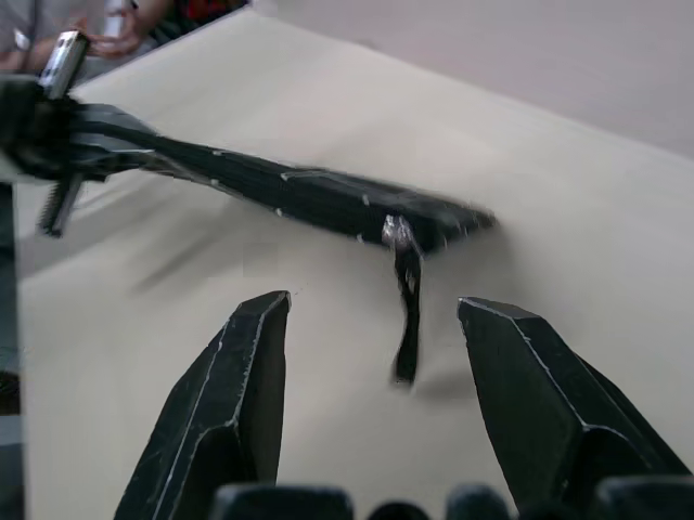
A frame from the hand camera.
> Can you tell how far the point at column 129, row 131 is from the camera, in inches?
The camera is 9.5 inches from the point at column 129, row 131.
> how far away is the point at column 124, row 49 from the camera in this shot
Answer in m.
The point at column 124, row 49 sits about 0.866 meters away.
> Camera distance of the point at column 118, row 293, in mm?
About 306 millimeters.
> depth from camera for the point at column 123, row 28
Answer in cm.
It's roughly 84.5 centimeters from the lens.
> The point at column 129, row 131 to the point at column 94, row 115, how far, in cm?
Roughly 2.7 centimeters.
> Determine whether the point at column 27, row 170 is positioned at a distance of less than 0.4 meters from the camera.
Yep
